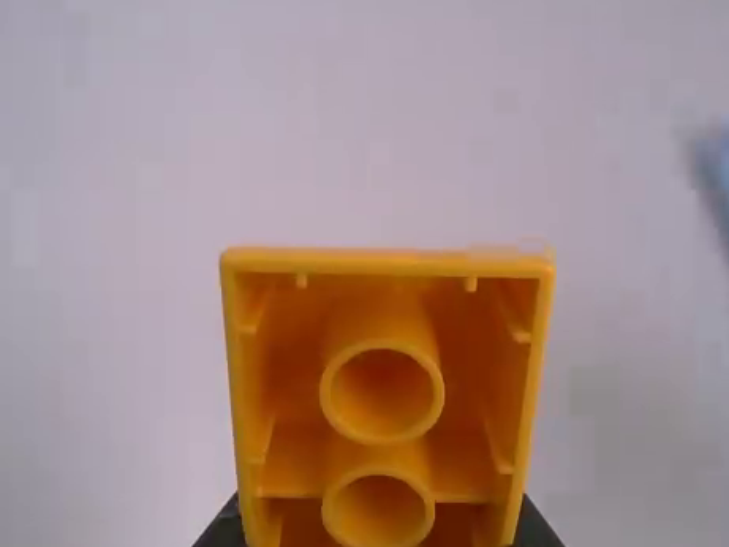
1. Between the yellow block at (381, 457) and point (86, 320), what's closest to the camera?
Looking at the yellow block at (381, 457) and point (86, 320), the camera sits closer to the yellow block at (381, 457).
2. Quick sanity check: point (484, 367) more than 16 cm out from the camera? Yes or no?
No
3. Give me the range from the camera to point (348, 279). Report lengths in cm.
From the lens, point (348, 279) is about 8 cm away.
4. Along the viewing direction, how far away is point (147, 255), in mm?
In this image, the depth of point (147, 255) is roughly 266 mm.
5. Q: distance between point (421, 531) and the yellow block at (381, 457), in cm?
The vector from point (421, 531) to the yellow block at (381, 457) has a length of 1 cm.
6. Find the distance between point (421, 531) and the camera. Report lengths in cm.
Measured from the camera, point (421, 531) is 8 cm away.
